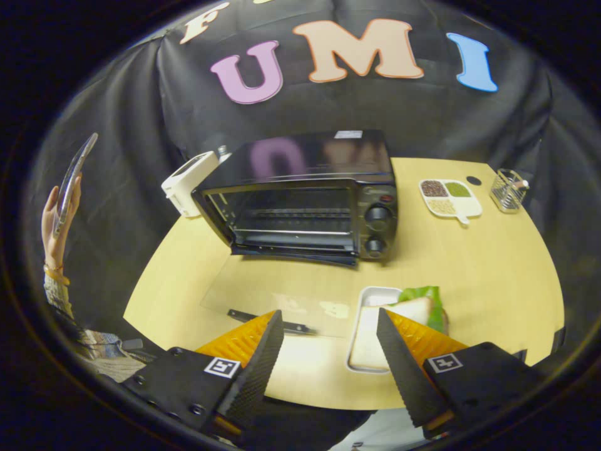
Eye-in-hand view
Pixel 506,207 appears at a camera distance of 33.4 cm.
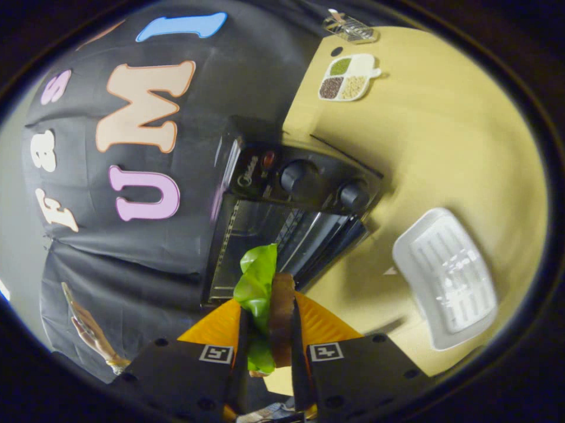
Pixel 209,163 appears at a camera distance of 61.5 cm.
